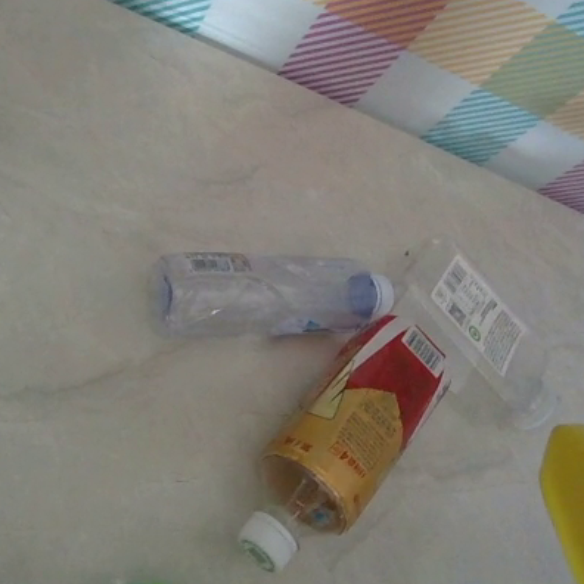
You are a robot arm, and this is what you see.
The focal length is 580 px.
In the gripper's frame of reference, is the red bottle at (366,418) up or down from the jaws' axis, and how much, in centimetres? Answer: down 18.0 centimetres
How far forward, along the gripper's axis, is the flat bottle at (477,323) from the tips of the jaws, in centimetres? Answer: 30.9 centimetres
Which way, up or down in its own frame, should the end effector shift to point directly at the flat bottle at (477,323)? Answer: down
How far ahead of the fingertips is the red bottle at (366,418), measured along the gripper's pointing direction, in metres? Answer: 0.200 metres
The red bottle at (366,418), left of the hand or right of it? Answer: right
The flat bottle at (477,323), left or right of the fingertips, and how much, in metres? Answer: right 0.180 metres
